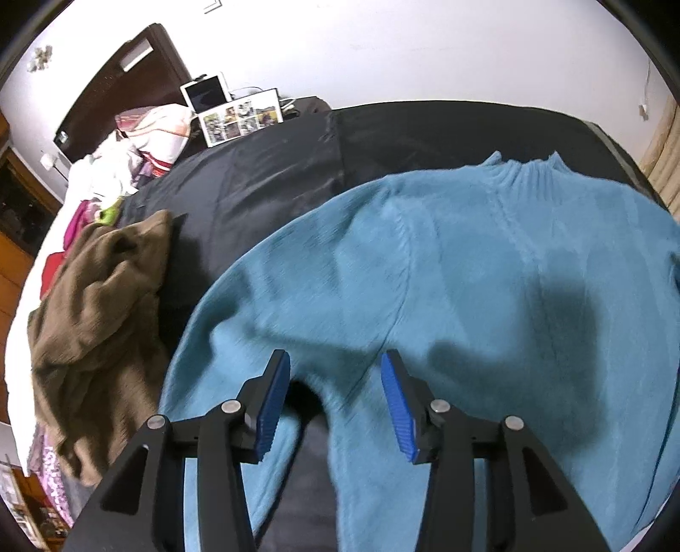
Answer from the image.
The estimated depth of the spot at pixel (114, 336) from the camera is 160 mm.
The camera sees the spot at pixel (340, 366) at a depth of 170 mm.
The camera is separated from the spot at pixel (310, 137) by 318 mm.
